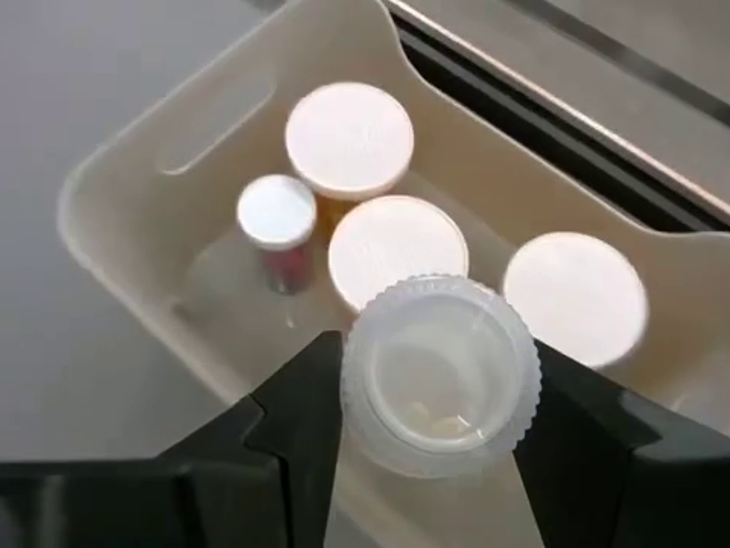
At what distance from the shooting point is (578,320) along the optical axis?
149 millimetres

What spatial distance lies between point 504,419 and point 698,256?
13.3 cm

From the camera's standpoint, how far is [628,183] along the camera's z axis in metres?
0.232

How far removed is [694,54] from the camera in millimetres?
1282

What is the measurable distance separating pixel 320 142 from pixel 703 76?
58.54 inches

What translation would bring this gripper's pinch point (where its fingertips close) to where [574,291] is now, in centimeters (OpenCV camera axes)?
(5.2, -1.2, 4.4)

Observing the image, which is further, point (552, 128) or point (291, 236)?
point (552, 128)

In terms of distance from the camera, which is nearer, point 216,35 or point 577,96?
point 216,35

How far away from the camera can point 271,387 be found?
0.254ft

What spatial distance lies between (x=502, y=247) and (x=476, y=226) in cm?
1.6

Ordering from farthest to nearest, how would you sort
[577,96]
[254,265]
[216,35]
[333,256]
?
[577,96] → [216,35] → [254,265] → [333,256]

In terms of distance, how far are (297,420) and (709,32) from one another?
1.716 metres

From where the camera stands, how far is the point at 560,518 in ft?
0.250

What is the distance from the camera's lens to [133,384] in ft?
0.693

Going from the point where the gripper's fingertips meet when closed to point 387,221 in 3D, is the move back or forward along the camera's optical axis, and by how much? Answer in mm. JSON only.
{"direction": "forward", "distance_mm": 54}

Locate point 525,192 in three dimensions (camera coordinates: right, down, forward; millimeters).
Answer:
(67, -34, 202)

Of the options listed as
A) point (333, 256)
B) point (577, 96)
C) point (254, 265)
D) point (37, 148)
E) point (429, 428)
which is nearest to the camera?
point (429, 428)

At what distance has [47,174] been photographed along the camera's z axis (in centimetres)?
24.9

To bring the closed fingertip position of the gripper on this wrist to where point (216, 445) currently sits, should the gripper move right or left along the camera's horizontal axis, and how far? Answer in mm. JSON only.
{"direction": "left", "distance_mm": 32}

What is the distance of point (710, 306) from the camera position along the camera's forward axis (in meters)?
0.160

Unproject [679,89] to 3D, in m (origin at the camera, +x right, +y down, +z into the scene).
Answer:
(0.788, -0.463, 1.193)

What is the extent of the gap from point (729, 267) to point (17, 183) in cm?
30.8

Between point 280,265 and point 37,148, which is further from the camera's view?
point 37,148

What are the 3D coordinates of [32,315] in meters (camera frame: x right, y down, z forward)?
(-0.147, 0.019, 0.222)

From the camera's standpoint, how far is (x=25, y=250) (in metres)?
0.234

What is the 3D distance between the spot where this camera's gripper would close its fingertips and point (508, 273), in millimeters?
62

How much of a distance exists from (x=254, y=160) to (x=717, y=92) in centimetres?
146.8
